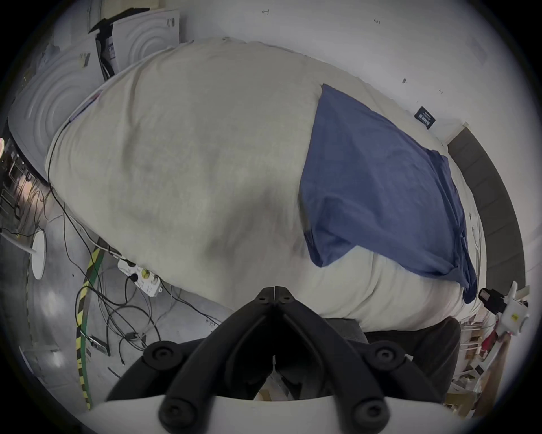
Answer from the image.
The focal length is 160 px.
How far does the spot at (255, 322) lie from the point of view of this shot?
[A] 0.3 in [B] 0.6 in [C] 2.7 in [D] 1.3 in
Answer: C
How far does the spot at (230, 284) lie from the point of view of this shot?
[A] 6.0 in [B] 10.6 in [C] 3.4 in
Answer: A
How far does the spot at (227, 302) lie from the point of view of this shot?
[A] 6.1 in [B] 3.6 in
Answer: A
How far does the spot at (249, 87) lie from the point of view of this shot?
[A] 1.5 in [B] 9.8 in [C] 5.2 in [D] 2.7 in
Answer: B
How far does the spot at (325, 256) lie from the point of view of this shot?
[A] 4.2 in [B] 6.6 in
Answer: B
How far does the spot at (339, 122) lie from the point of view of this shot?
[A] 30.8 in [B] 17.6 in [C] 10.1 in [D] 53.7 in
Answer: C
